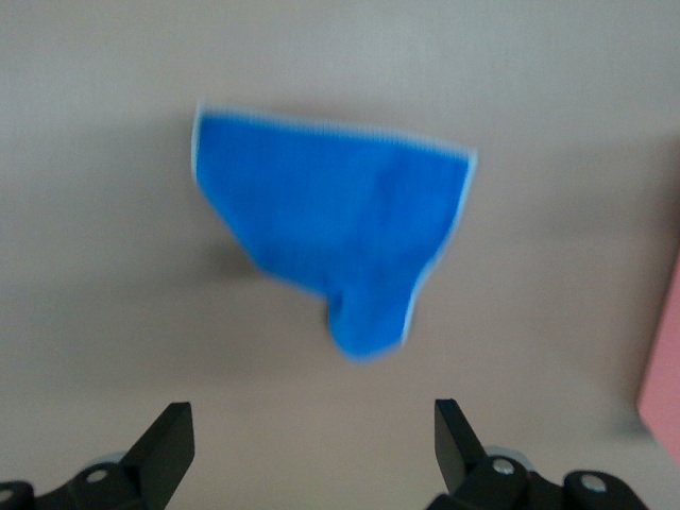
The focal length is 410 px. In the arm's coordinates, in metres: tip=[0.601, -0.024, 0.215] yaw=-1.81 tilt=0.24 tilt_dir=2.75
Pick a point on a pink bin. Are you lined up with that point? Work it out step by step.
Pink bin: at (663, 371)
Where the gripper would land: (336, 239)
Gap right in the image ≈ 0.314 m
Gap up in the image ≈ -0.131 m
Image right, in the arm's axes = (cos(yaw), sin(yaw)) = (cos(-1.81), sin(-1.81)) = (-0.237, -0.972)
Image up, in the arm's axes = (-sin(yaw), cos(yaw)) = (0.972, -0.237)
Move = gap right * image right + gap up * image up = 0.314 * (-0.237, -0.972) + (-0.131) * (0.972, -0.237) = (-0.202, -0.274) m
New position = tip + move = (0.601, -0.024) + (-0.202, -0.274) = (0.399, -0.298) m
Length of the move = sqrt((-0.202)^2 + (-0.274)^2) = 0.340 m
Lined up (within 0.02 m)? 0.340 >= 0.02, so no
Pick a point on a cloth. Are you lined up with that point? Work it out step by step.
Cloth: at (329, 230)
Where the gripper would land: (336, 239)
Gap right in the image ≈ -0.006 m
Gap up in the image ≈ 0.009 m
Image right, in the arm's axes = (cos(yaw), sin(yaw)) = (cos(-1.81), sin(-1.81)) = (-0.237, -0.972)
Image up, in the arm's axes = (-sin(yaw), cos(yaw)) = (0.972, -0.237)
Move = gap right * image right + gap up * image up = -0.006 * (-0.237, -0.972) + 0.009 * (0.972, -0.237) = (0.010, 0.004) m
New position = tip + move = (0.601, -0.024) + (0.010, 0.004) = (0.611, -0.020) m
Length of the move = sqrt(0.010^2 + 0.004^2) = 0.011 m
Lined up (within 0.02 m)? 0.011 < 0.02, so yes
